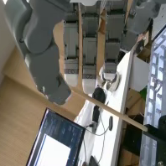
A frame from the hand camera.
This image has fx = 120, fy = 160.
what is distance of the spot at pixel (48,106) to the camera
A. 4.33 m
B. 2.60 m
C. 0.94 m
D. 1.56 m
B
Which is nearest the camera out of the chopstick near (112,111) and the spot at pixel (33,107)?
A. the chopstick near (112,111)
B. the spot at pixel (33,107)
A
Please report the distance between the lens and the spot at pixel (164,139).
A. 0.23 m
B. 0.16 m
B
Work out how far the spot at pixel (147,141) is from the chopstick near (112,111).
A. 0.19 m
B. 0.13 m
C. 0.29 m
D. 0.45 m
B
What's the straight distance from the spot at pixel (48,106) over to the spot at pixel (86,133)?
A. 0.97 m
B. 1.80 m
B
Checking: how far is the spot at pixel (84,111) from my camera right now?
A. 1.60 m
B. 0.33 m
C. 0.95 m
D. 0.56 m
C
Please estimate how far the spot at pixel (164,139) lies from the spot at pixel (33,107).
A. 0.89 m
B. 2.70 m
C. 0.51 m
D. 1.55 m
B
